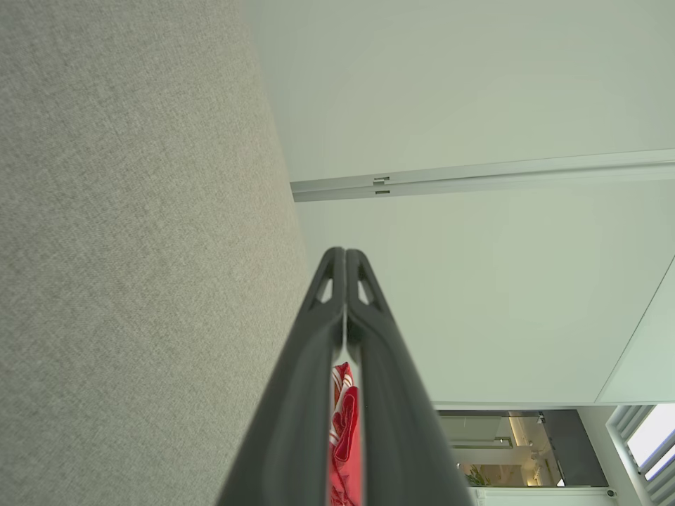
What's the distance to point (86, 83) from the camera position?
Roughly 143 mm.

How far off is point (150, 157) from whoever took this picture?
181 mm or so.

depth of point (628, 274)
907 mm.

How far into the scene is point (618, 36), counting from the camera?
574 mm.

